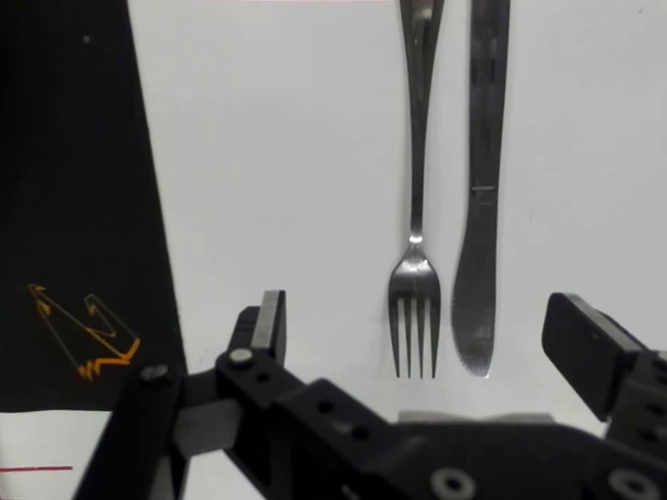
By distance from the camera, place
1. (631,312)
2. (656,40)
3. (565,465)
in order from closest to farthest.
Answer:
(565,465), (656,40), (631,312)

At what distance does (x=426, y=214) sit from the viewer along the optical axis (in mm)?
247

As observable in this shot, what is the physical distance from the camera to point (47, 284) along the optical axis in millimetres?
269

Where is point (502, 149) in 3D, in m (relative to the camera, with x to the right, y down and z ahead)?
(0.078, -0.046, 0.235)

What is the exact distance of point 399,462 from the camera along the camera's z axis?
79mm

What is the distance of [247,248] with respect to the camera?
25.8 centimetres

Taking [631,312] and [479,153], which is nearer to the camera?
[479,153]

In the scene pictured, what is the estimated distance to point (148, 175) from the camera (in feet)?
0.806

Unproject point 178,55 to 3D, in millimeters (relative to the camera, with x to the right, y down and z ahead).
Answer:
(-69, -87, 226)

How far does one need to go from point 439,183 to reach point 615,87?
85mm

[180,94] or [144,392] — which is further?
[180,94]

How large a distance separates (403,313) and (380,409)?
0.064m

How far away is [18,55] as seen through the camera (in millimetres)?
229

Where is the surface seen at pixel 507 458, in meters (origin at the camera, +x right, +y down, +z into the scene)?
(0.031, 0.037, 0.090)

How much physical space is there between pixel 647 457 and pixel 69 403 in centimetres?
30.2

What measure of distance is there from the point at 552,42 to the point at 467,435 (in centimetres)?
18.6

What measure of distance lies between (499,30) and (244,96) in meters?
0.114

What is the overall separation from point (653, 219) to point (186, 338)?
24.4cm

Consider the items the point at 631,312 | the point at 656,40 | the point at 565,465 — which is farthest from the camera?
the point at 631,312

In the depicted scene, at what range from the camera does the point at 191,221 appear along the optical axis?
0.833ft

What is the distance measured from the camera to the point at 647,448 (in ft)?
0.277

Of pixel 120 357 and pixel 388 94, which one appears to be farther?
pixel 120 357

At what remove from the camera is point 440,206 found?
245 mm
